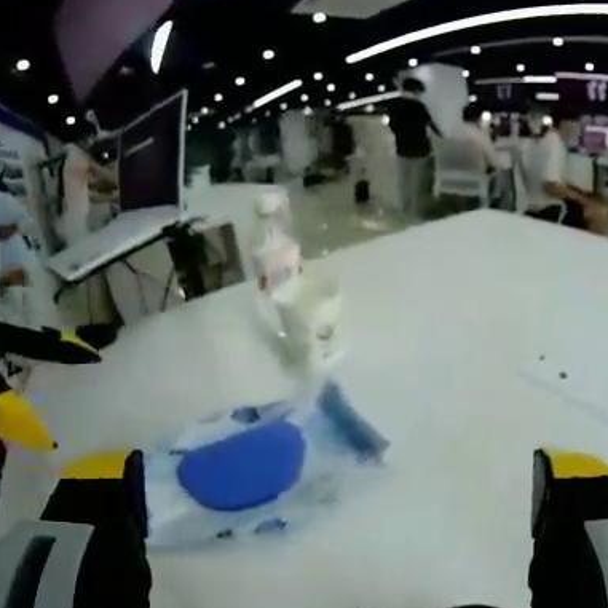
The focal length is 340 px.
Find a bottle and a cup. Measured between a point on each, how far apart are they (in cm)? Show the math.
Bottle: at (273, 244), depth ≈ 36.5 cm
Cup: at (308, 300), depth ≈ 32.9 cm
Gap across the image ≈ 7.5 cm
Depth gap = 36.5 - 32.9 = 3.6 cm
Total distance = √(gap across the image² + depth gap²) = √(7.5² + 3.6²) = 8.3 cm
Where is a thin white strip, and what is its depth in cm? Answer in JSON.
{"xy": [418, 37], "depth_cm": 344.8}
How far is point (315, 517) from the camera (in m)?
0.198
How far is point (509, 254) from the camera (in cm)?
57.1
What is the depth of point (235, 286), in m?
0.594
